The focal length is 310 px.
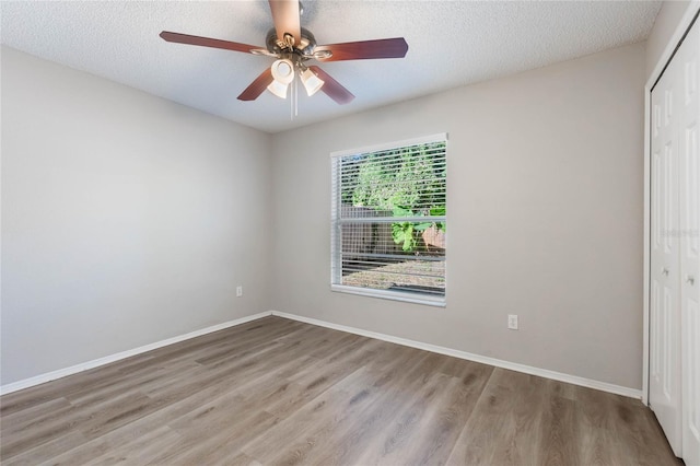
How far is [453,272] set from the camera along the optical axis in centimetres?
289

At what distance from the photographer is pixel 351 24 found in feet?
6.49

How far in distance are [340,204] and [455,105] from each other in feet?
5.34

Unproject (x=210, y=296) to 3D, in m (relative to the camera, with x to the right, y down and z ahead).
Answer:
(-1.59, 0.73, 3.56)

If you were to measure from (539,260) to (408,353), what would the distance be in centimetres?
140

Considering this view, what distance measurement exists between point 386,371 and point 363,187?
1.93m

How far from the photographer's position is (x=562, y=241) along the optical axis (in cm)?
240

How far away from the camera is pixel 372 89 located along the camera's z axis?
288 centimetres

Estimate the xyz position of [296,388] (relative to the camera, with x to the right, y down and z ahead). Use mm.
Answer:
(-388, 1139, 2281)

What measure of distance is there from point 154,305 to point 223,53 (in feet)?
7.86

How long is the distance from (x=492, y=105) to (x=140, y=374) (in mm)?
3681

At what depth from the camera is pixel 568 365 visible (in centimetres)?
238

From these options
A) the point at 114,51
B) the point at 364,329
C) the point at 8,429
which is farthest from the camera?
the point at 364,329

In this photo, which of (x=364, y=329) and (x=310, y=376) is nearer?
(x=310, y=376)

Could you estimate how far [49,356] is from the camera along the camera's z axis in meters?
2.42

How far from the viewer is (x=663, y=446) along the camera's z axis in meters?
1.65

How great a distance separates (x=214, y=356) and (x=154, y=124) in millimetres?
2303

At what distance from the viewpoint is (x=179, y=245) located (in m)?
3.28

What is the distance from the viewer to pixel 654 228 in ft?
6.37

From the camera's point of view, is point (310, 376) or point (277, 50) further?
point (310, 376)

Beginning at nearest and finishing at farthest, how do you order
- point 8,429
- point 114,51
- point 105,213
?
point 8,429, point 114,51, point 105,213

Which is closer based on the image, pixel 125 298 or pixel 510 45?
pixel 510 45

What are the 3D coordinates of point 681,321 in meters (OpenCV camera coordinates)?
(1.62, 0.43, 1.52)
